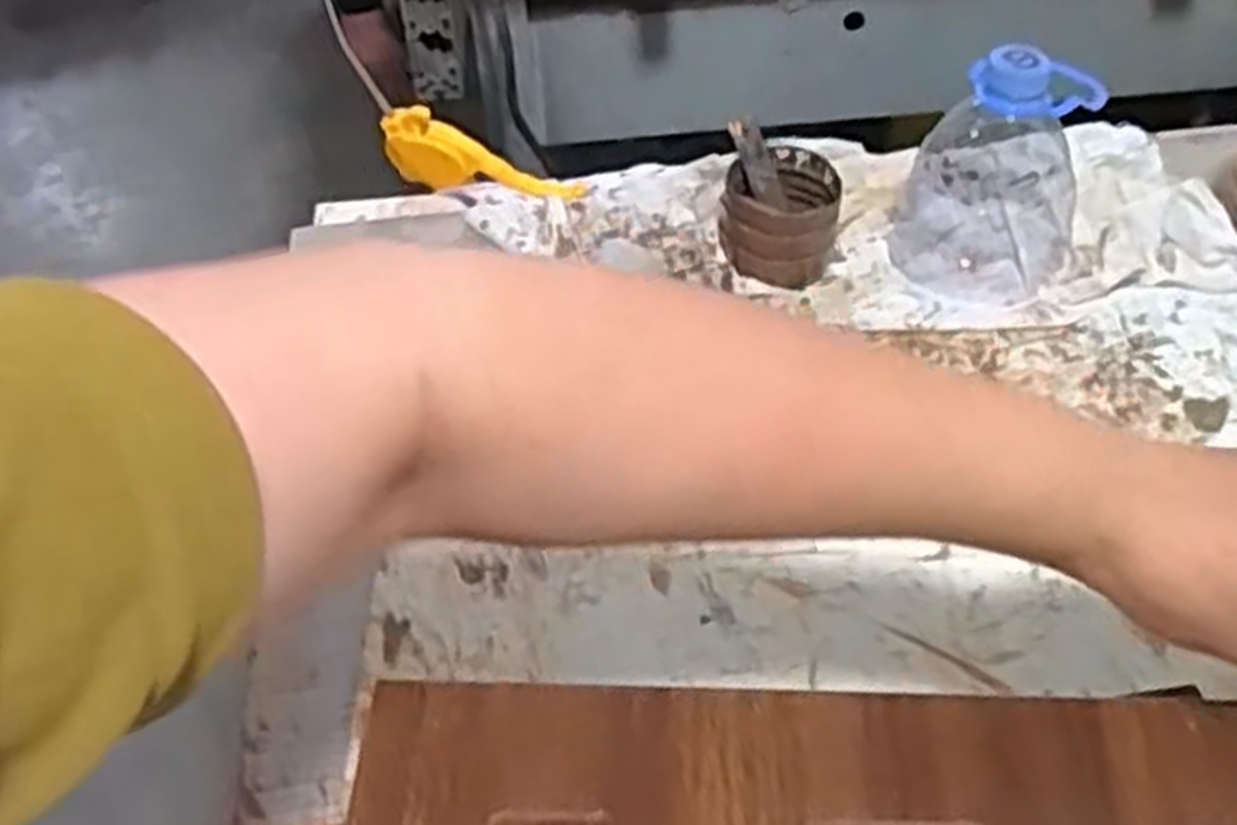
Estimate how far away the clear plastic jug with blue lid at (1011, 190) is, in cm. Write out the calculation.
Edge pixels: (1027, 44), (967, 306)
Actual span: about 14.6 cm
Span in pixels = sqrt((1027 - 967)^2 + (306 - 44)^2) = 269 px
Focal length: about 1220 px
Depth = focal length * actual span / span in pixels = 1220 * 14.6 / 269 = 66.2 cm
